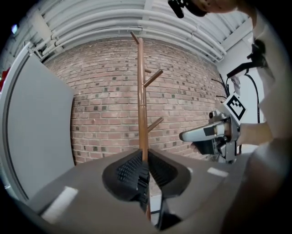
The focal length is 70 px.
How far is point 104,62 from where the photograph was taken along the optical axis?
574 mm

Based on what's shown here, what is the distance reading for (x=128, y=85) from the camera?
0.59m

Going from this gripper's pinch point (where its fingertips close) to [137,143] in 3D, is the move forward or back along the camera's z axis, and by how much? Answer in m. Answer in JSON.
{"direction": "forward", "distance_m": 0.436}

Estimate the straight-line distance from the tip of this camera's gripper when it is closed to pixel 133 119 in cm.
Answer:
46.5

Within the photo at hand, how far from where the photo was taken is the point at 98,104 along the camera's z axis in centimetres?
52.5

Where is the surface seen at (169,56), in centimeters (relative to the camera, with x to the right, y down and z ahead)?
(32.9, -83.6, 73.0)

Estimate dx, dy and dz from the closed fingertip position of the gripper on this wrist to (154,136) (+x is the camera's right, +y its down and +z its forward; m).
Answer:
(0.065, 0.114, 0.464)

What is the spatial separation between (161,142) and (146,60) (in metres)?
0.88

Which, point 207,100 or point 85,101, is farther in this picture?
point 207,100

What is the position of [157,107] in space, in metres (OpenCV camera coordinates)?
(0.109, -0.088, 0.607)

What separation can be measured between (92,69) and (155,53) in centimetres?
76.9

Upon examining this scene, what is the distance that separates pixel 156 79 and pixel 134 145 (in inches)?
25.89

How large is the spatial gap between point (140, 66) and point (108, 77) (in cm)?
47.8

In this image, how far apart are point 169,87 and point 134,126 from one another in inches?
20.75

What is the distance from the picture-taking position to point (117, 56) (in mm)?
606

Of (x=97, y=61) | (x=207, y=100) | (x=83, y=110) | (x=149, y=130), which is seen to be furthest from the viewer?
(x=207, y=100)

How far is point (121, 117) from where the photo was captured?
21.51 inches

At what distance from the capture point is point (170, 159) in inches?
2.75

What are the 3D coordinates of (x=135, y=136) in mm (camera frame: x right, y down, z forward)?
(-76, 157, 551)

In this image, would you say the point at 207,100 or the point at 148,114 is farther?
the point at 207,100

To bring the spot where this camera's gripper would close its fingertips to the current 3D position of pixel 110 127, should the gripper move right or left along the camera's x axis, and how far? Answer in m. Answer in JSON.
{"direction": "left", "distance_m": 0.293}

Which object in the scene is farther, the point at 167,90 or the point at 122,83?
the point at 167,90

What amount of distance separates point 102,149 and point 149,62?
998 mm

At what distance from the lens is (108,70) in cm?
57.0

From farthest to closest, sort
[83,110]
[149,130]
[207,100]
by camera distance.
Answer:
1. [207,100]
2. [83,110]
3. [149,130]

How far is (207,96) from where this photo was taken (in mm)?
753

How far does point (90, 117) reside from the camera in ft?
1.65
